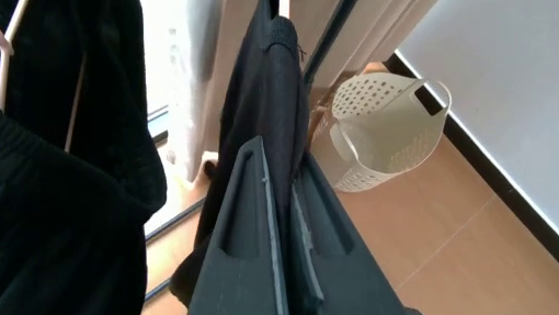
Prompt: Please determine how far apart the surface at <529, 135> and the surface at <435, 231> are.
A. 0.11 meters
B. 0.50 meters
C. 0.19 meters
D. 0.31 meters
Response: B. 0.50 meters

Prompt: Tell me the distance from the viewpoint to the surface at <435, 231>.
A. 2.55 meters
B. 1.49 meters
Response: B. 1.49 meters

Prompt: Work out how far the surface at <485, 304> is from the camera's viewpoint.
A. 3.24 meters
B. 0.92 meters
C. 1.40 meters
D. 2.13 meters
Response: C. 1.40 meters

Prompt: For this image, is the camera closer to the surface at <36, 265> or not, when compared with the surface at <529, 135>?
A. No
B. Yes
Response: B. Yes

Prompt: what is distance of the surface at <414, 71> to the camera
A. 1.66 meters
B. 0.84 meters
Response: A. 1.66 meters

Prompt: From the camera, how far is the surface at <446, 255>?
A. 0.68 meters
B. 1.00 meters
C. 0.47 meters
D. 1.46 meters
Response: D. 1.46 meters

